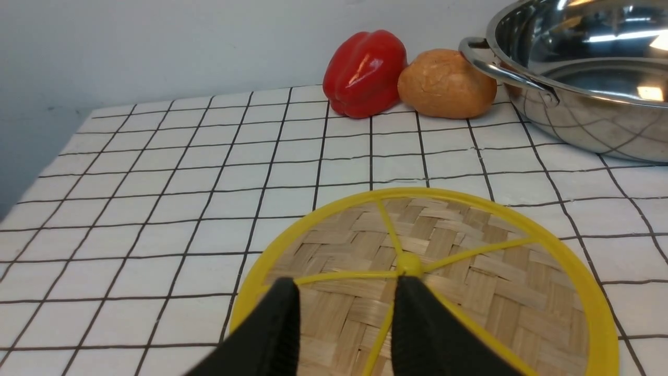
- How much distance lies between the lid at pixel (469, 271) and the roll at pixel (446, 83), point to point?
[a] 20.4 cm
[b] 10.2 cm
[c] 40.8 cm
- a
- Estimate the camera's range to the lid at pixel (469, 271).
[a] 12.3 cm
[b] 26.9 cm
[c] 2.6 cm
[d] 5.6 cm
- b
- Measure point (225, 243) to the pepper at pixel (366, 71), straight line.
[a] 11.5 cm
[b] 3.5 cm
[c] 6.4 cm
[d] 20.8 cm
- d
- Depth-wise, point (56, 128) or the roll at pixel (446, 83): which comes first?
[a] point (56, 128)
[b] the roll at pixel (446, 83)
- b
- What's the camera depth reading for the pepper at pixel (366, 71)?
[a] 44.2 cm
[b] 113.7 cm
[c] 70.9 cm
[d] 27.6 cm
- a
